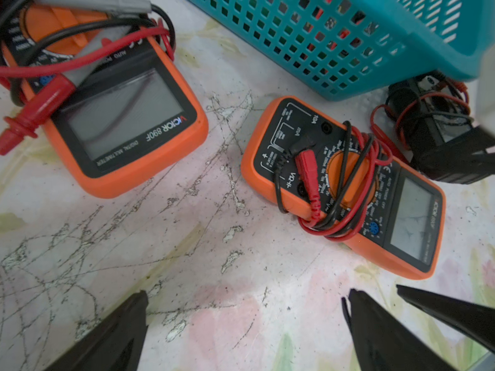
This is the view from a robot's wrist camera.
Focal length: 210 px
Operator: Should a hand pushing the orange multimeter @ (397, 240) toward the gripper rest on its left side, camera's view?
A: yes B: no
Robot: B
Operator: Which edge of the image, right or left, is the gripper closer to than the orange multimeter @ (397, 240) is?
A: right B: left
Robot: B
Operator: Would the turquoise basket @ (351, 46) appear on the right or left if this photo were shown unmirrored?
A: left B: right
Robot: B
